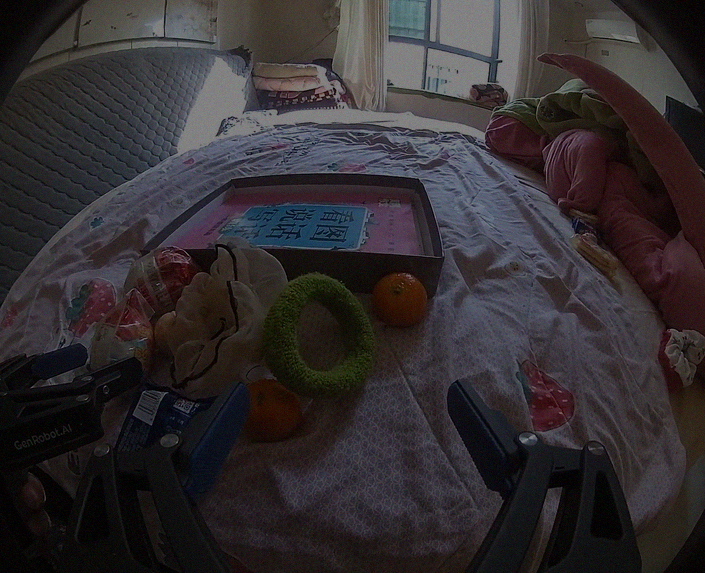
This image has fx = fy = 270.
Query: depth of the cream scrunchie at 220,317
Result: Around 169mm.
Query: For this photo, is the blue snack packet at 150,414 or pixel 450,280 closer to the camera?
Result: It looks like the blue snack packet at 150,414 is nearer.
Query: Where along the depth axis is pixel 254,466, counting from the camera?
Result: Looks like 119mm.
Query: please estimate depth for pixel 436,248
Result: I'd say 225mm.
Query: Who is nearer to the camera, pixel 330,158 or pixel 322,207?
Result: That's pixel 322,207.
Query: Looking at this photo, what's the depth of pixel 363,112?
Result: Roughly 1311mm from the viewpoint.
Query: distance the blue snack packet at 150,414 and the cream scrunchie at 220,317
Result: Around 81mm.
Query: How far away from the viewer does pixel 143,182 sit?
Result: Its depth is about 499mm.
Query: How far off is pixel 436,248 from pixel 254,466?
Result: Somewhere around 214mm.
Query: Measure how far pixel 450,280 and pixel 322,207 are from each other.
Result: Around 202mm.
